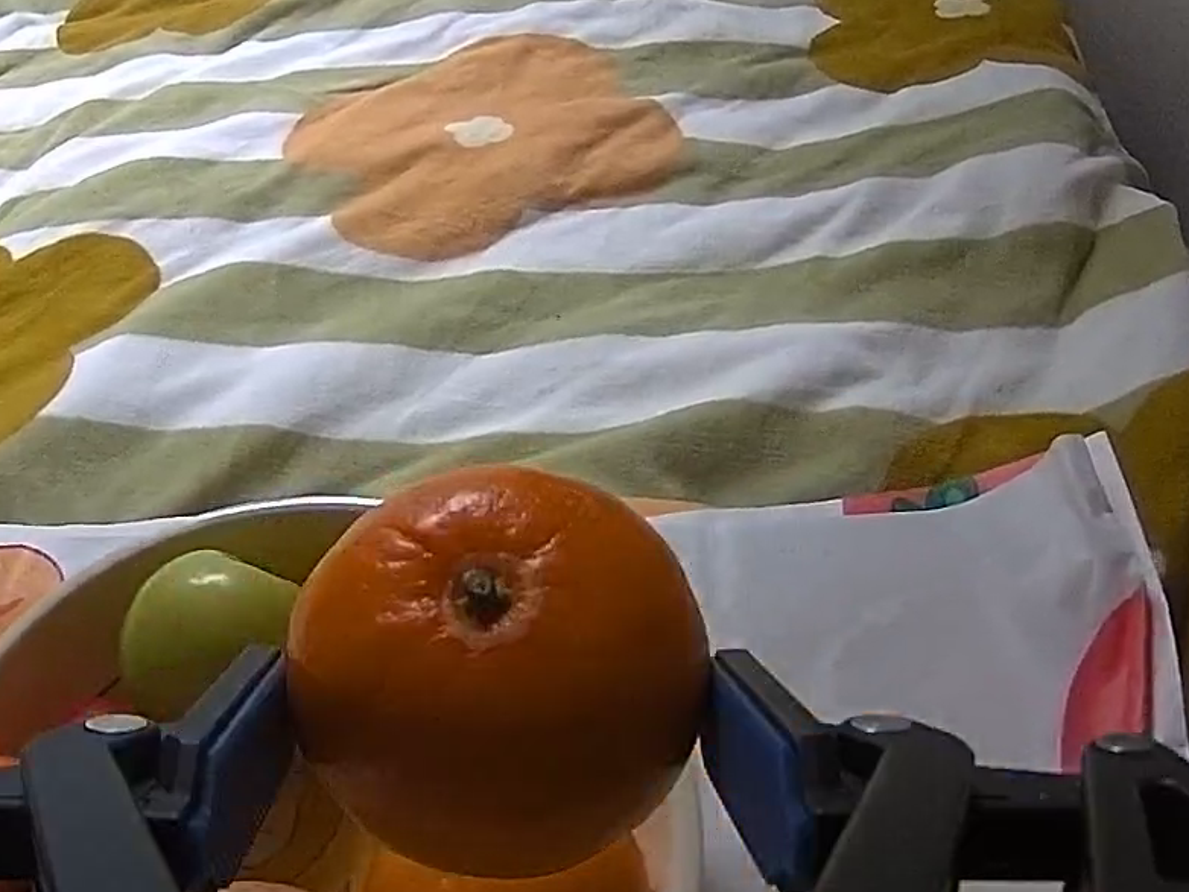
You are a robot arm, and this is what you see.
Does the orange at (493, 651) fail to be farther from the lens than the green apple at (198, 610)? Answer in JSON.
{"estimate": "yes"}
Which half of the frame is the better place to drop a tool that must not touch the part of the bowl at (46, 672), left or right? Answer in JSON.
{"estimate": "right"}
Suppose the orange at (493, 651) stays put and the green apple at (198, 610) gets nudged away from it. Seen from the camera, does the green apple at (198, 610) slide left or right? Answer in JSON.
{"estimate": "left"}
